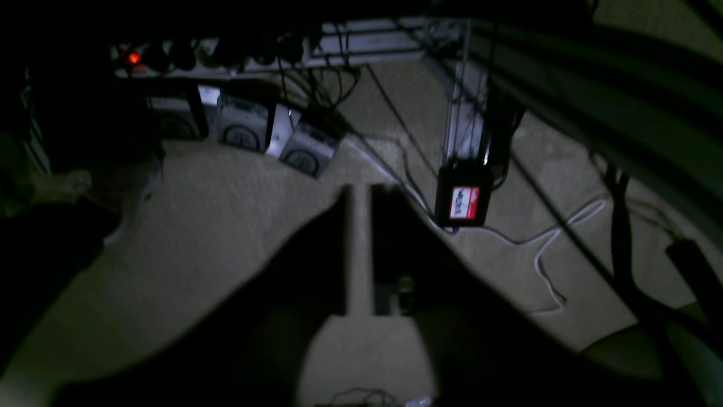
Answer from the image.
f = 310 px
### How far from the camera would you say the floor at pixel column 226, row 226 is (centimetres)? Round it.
68

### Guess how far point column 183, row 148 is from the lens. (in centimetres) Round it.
58

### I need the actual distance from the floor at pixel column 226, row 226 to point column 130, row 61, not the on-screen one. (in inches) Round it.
14

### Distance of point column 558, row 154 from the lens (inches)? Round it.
25

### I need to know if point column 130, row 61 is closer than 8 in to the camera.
No

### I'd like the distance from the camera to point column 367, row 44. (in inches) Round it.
17

